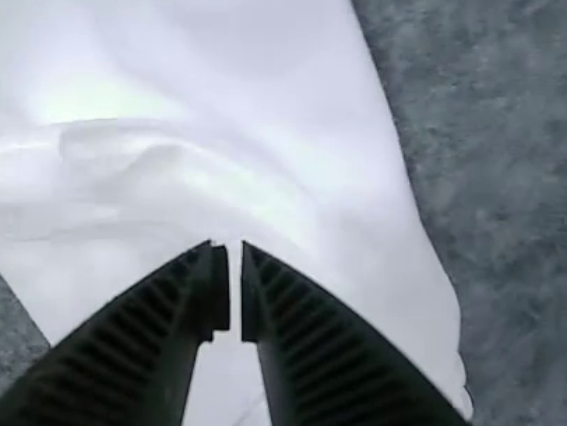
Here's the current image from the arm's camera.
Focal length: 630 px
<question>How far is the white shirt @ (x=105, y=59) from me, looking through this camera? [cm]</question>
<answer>16.6 cm, roughly.</answer>
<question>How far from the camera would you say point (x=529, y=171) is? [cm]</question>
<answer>Its depth is about 18.9 cm.</answer>
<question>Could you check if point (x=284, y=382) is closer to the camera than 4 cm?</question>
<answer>Nope</answer>
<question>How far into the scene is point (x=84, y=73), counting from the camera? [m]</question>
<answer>It's about 0.168 m away.</answer>
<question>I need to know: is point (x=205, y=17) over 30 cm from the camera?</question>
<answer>Nope</answer>
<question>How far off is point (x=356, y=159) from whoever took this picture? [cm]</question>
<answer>The camera is 18.4 cm from point (x=356, y=159).</answer>
